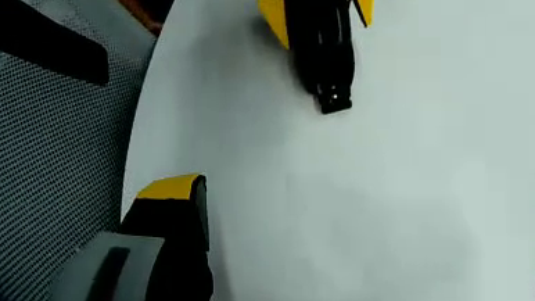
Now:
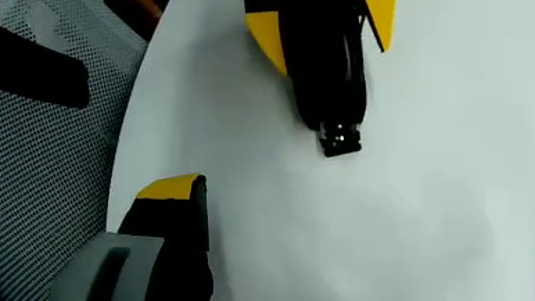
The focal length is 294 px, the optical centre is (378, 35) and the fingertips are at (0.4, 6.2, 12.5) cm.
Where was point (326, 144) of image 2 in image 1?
[323, 101]
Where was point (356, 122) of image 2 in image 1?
[347, 83]
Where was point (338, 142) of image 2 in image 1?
[333, 100]
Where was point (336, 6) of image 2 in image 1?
out of view
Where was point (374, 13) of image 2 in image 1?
out of view
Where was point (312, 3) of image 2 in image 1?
out of view
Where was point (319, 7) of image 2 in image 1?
out of view
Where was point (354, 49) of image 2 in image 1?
[344, 19]
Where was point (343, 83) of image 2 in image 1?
[335, 48]
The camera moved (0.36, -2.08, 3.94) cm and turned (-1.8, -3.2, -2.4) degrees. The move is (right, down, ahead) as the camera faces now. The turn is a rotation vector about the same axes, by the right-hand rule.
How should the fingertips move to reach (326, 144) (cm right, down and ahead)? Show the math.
In image 1: (323, 101)
Lens distortion: too large to triangulate
Depth ≈ 17.4 cm
Right of the camera ≈ -3.3 cm
Down from the camera ≈ 6.9 cm
Offset = (right, down, depth) − fingertips = (-3.3, 6.9, 17.4) − (0.4, 6.2, 12.5) = (-3.7, 0.7, 4.9) cm
Between the fingers? no
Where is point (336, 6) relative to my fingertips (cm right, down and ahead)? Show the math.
In image 1: out of view, so can't triangulate
Depth ≈ 15.9 cm
Right of the camera = (x − centre x) × depth / focal length = (336 − 378) × 15.9 / 294 = -2.3 cm
Down from the camera = (y − centre y) × depth / focal length = (6 − 35) × 15.9 / 294 = -1.6 cm
Offset = (right, down, depth) − fingertips = (-2.3, -1.6, 15.9) − (0.4, 6.2, 12.5) = (-2.7, -7.8, 3.4) cm
Between the fingers? no
